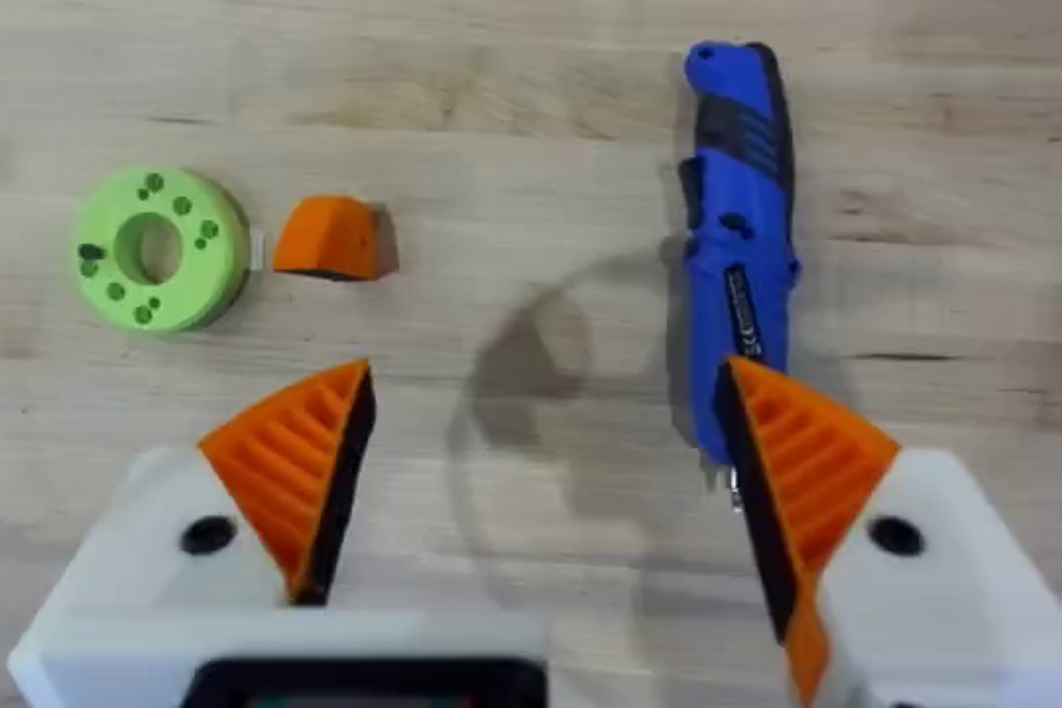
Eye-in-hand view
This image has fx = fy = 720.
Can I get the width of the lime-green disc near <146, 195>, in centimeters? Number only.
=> 8.6
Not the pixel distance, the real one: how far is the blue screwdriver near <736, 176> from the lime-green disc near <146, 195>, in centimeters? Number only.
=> 30.3
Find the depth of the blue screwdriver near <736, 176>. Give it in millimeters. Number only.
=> 339
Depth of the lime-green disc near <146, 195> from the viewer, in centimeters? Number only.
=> 37.9
